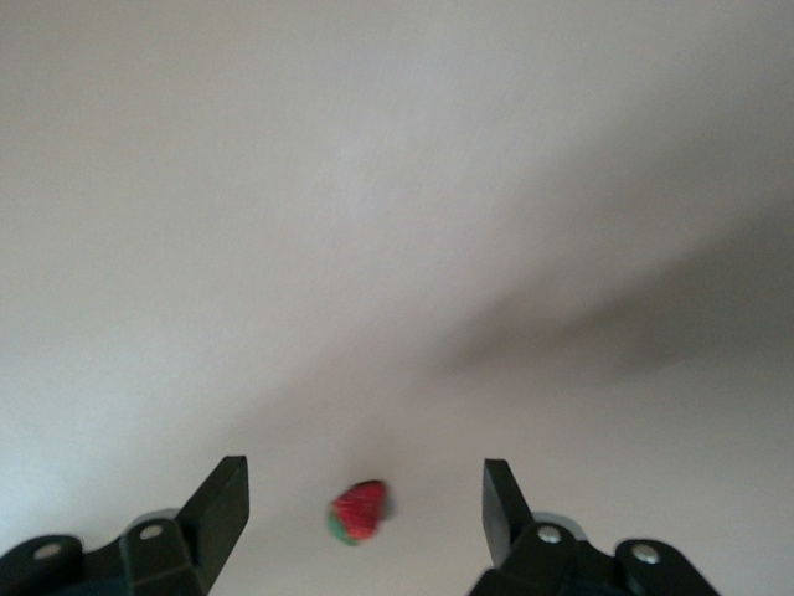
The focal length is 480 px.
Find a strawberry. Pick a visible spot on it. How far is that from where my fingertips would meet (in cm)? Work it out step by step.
Where the fingertips would meet: pixel (368, 474), depth ≈ 16.4 cm
Strawberry: pixel (356, 509), depth ≈ 29.2 cm
Forward = object depth − fingertip depth = 29.2 − 16.4 = 12.8 cm
Right of the fingertips ≈ -1.6 cm
Down from the fingertips ≈ 6.8 cm
Total distance = √(forward² + right² + down²) = √(12.8² + (-1.6)² + 6.8²) = 14.6 cm
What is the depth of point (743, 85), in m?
0.18
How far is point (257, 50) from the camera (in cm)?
24.1
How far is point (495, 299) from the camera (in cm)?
23.9
